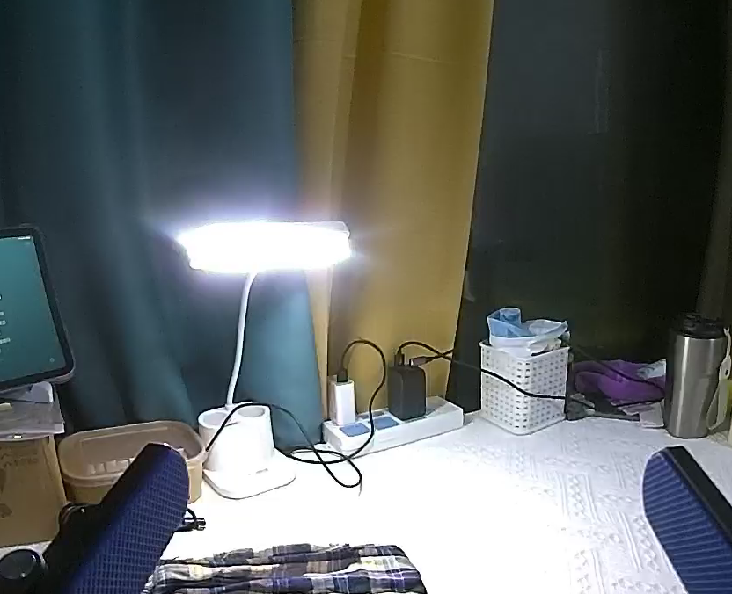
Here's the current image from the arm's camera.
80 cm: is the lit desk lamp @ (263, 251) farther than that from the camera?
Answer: no
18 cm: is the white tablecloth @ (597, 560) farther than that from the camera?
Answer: yes
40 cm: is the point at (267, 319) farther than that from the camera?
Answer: yes
